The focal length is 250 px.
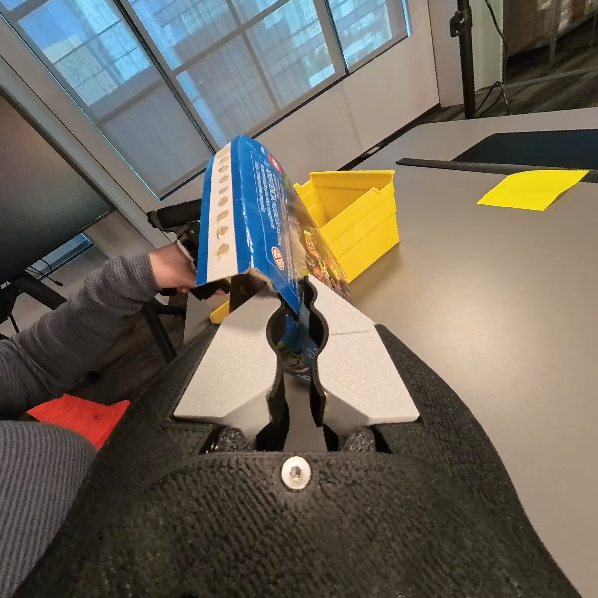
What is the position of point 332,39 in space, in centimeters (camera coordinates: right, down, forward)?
(31.3, -245.2, 236.9)

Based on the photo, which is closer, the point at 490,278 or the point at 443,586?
the point at 443,586

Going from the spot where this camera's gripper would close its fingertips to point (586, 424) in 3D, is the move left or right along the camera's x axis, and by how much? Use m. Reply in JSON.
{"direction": "right", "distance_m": 0.182}

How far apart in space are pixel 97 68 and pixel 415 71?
115.41 inches

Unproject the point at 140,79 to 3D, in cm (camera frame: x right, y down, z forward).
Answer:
(-132.9, -183.4, 209.7)

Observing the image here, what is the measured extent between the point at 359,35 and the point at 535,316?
3.392m

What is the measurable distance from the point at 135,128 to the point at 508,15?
3652 millimetres

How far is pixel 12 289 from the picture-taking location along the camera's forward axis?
1269 millimetres

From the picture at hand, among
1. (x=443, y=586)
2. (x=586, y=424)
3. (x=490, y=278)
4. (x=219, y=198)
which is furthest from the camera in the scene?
(x=490, y=278)

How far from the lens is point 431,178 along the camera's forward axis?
45.6 cm

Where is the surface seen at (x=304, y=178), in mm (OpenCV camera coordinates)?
(56, -1320, 2744)

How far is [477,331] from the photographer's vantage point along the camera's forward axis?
230mm

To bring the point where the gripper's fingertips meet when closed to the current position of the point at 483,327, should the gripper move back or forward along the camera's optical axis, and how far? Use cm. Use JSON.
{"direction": "forward", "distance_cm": 7.7}

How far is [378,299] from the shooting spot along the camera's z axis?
1.030 feet

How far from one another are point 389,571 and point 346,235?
306mm

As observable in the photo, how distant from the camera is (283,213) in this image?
15.6 centimetres

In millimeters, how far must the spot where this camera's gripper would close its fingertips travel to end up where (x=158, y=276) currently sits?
307

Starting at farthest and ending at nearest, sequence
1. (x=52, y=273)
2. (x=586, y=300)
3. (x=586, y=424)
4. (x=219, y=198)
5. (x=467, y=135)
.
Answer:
1. (x=52, y=273)
2. (x=467, y=135)
3. (x=586, y=300)
4. (x=586, y=424)
5. (x=219, y=198)

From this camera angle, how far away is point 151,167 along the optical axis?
2377 mm

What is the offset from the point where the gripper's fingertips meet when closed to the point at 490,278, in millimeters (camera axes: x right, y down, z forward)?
(200, -8, 108)

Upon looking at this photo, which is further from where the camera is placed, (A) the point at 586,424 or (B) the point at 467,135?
(B) the point at 467,135

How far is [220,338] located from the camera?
0.295 feet

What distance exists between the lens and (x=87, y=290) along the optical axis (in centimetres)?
36.5

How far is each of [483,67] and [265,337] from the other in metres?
3.868

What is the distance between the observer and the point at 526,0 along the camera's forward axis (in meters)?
2.238

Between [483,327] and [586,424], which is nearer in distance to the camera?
[586,424]

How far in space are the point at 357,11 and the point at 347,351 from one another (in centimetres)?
354.4
